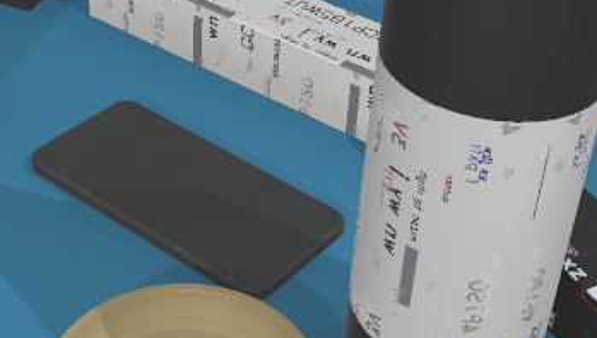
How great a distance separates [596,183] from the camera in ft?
1.916

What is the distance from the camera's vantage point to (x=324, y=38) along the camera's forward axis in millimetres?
601

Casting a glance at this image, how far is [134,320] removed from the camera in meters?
0.468

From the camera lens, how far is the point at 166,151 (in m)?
0.569

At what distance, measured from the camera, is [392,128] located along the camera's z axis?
15.02 inches

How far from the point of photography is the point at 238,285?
49.9 cm

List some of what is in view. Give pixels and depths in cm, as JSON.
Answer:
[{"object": "phone", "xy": [190, 198], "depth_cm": 54.1}]

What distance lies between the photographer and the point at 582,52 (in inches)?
13.67

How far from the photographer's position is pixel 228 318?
472 mm
